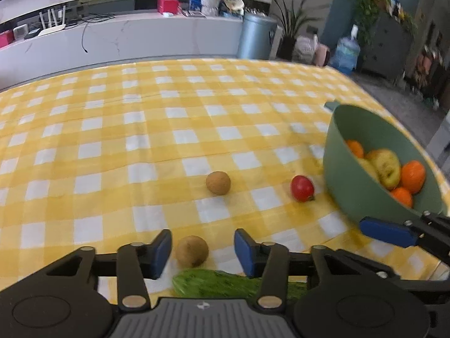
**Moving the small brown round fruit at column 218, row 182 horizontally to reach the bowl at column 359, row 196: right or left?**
right

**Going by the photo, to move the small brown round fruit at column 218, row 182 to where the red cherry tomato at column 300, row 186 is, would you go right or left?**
right

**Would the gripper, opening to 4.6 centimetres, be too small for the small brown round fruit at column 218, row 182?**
no

